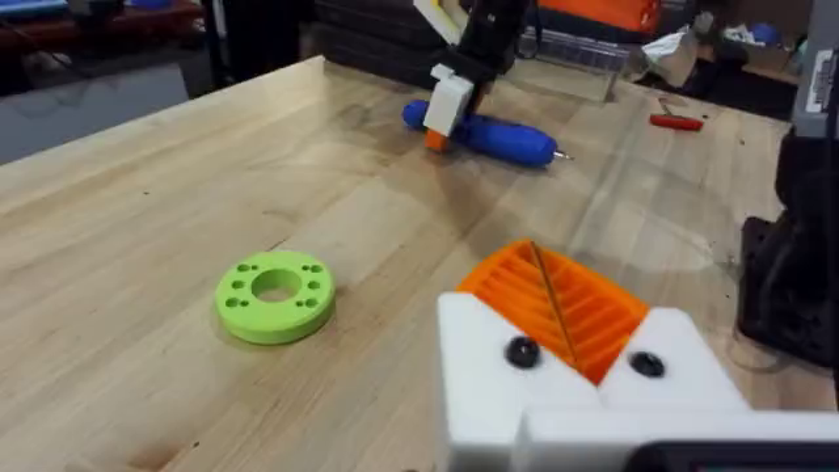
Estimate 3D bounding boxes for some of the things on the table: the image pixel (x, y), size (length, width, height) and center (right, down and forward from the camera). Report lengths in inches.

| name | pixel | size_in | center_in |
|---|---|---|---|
| green plastic ring | [308, 285] | [3.4, 3.1, 0.8] | [-4.4, 2.0, 14.6] |

